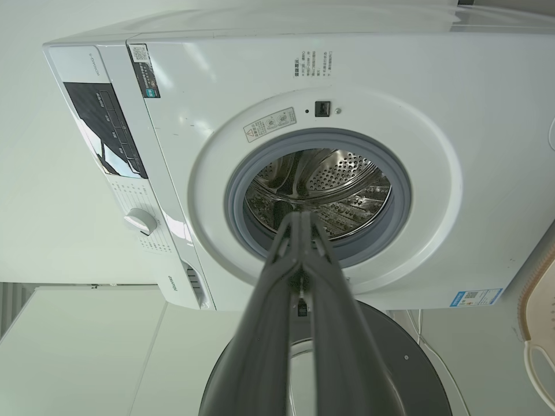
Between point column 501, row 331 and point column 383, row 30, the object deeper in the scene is point column 501, row 331.
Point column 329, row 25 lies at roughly thirty-eight centimetres from the camera.
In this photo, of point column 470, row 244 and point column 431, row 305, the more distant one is point column 431, row 305.
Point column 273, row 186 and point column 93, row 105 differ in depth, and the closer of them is point column 93, row 105.
